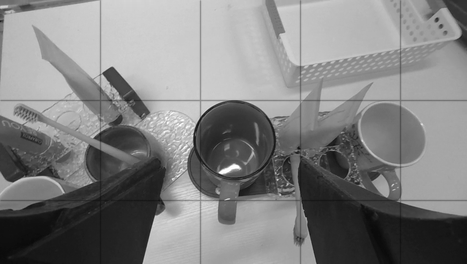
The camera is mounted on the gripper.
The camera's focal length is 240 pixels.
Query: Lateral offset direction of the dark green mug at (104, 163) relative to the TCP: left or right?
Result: Left
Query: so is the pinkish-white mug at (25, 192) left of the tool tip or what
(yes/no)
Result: Yes
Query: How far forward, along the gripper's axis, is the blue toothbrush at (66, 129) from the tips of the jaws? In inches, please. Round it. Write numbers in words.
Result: Four inches
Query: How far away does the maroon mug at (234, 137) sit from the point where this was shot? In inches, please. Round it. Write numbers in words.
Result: Fourteen inches
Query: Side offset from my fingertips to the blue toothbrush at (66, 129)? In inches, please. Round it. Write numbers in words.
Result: Left seven inches
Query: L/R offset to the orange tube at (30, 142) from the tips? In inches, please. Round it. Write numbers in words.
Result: Left ten inches
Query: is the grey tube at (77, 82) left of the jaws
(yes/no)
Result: Yes
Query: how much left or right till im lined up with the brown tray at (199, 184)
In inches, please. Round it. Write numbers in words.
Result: Left two inches
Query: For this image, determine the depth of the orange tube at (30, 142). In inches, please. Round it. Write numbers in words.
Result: Twelve inches
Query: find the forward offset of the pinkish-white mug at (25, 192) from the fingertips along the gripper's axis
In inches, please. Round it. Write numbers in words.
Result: One inch
